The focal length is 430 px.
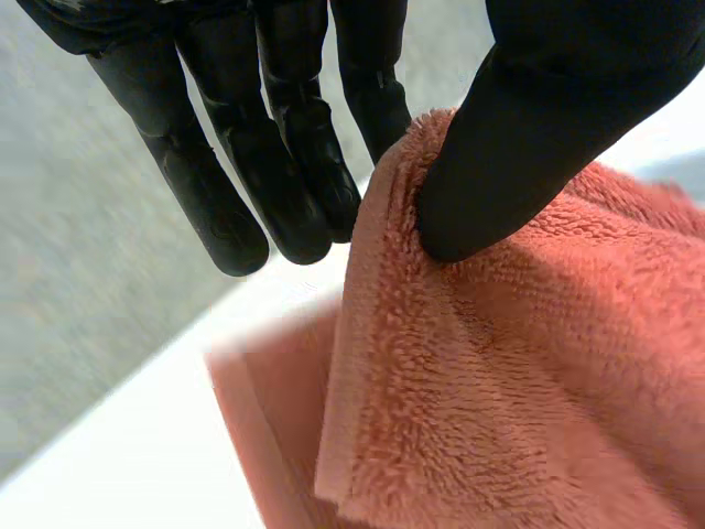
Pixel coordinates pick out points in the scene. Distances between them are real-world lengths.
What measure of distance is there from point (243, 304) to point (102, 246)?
0.203 metres

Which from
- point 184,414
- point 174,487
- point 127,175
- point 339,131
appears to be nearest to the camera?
point 174,487

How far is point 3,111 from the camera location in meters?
0.504

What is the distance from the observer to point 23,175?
52.2 cm

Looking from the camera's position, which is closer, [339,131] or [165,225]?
[165,225]

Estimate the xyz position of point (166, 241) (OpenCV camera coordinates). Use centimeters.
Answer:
(-27.0, -3.8, 62.3)

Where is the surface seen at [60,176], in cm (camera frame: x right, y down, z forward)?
(-37.2, -11.6, 54.3)

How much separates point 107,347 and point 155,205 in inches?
8.26

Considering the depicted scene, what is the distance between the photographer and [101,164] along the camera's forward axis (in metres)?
0.566

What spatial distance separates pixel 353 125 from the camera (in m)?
0.768

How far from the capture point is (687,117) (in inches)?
19.79

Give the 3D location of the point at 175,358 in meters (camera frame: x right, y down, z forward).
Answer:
(-0.246, 0.126, 0.597)

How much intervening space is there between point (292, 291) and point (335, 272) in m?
0.067

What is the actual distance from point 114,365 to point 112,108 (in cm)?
35.1

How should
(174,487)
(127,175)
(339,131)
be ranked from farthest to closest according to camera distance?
(339,131) → (127,175) → (174,487)

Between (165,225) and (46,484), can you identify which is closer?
(46,484)

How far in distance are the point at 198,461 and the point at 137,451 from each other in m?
0.098

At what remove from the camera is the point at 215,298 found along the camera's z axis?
0.673 m

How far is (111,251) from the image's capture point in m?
0.586

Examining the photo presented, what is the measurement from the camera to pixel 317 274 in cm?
58.4

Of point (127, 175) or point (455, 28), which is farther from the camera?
point (455, 28)

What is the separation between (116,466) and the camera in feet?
1.516

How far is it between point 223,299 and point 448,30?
2.260ft
